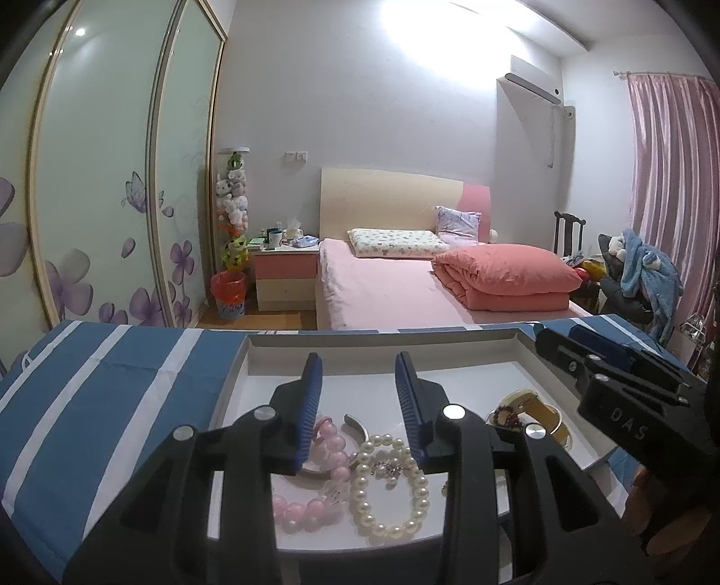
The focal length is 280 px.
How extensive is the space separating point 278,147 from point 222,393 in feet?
6.718

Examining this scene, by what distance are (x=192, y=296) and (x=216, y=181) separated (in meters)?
0.847

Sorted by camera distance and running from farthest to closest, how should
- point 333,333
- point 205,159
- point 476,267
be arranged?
point 205,159 > point 476,267 > point 333,333

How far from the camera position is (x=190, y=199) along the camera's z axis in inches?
58.38

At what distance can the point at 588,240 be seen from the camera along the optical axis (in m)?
2.021

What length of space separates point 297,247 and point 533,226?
2316mm

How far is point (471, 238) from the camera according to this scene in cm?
205.5

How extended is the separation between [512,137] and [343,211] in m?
1.793

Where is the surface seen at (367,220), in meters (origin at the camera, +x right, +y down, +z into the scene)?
(0.064, -0.554, 2.047)

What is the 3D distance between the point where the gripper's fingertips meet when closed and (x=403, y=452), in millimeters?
101

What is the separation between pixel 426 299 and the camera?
1222 millimetres

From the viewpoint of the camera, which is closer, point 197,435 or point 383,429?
point 197,435

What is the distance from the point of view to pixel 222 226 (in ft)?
5.813

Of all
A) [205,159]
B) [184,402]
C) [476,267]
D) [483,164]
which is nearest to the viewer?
[184,402]

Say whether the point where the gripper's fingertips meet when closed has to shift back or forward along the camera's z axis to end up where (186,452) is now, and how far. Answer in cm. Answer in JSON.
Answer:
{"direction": "back", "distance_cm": 7.7}

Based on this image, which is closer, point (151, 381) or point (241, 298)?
point (151, 381)

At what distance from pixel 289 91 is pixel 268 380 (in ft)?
7.105

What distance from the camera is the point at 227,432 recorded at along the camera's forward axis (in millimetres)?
67

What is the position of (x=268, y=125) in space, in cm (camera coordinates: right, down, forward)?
(-67.9, -125.2, 171.2)

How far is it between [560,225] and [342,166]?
2.035m

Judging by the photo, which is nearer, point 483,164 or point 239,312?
point 239,312

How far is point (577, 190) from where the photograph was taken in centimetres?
207.5

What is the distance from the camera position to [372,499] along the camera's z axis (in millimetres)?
144

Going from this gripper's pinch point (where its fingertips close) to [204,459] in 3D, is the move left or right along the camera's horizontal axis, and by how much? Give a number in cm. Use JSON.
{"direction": "left", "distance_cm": 4.4}

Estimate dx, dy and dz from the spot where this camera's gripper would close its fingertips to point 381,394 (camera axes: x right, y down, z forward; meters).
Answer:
(0.021, 0.059, 0.114)

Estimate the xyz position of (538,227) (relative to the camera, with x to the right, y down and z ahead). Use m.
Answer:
(1.869, -0.690, 2.394)

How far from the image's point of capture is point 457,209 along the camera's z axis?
2115 mm
